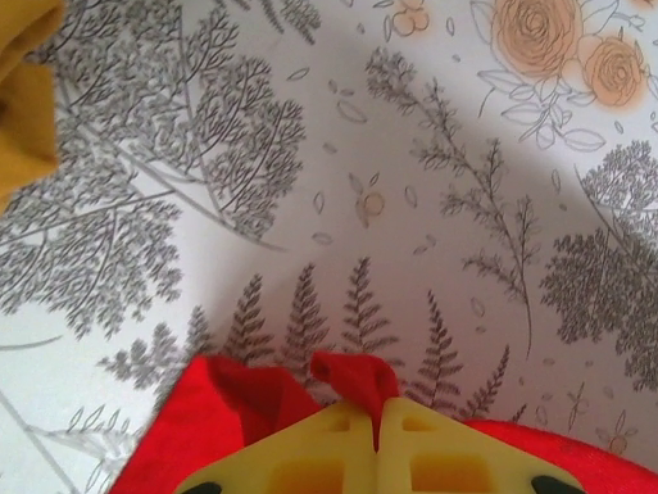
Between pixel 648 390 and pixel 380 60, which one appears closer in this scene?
pixel 380 60

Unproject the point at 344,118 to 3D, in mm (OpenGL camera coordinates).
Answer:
(5, 43, -168)

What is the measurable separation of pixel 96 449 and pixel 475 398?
0.444ft

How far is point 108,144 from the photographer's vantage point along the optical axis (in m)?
0.15

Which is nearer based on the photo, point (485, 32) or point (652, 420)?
point (485, 32)

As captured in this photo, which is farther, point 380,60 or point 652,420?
point 652,420

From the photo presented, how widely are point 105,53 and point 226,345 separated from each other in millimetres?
96

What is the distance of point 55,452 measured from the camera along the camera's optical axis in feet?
0.52

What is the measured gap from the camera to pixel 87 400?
0.16 metres

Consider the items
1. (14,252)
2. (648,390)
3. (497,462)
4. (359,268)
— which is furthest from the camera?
(648,390)

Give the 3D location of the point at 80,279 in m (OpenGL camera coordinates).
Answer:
(-0.074, -0.010, -0.154)

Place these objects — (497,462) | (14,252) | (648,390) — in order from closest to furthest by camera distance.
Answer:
(497,462)
(14,252)
(648,390)

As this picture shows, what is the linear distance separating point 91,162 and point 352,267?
87mm

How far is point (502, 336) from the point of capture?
19.5 cm

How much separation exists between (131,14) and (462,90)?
0.11 metres

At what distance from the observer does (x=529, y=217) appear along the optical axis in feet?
0.63

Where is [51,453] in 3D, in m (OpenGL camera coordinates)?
(-0.085, -0.063, -0.159)

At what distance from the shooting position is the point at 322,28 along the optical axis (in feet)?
0.53

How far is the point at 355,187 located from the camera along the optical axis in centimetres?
17.2

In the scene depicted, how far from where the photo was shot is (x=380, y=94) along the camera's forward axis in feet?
0.56

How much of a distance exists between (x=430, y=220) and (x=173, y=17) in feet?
0.35

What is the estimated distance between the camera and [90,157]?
0.494 feet

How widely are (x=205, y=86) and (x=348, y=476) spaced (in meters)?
0.13
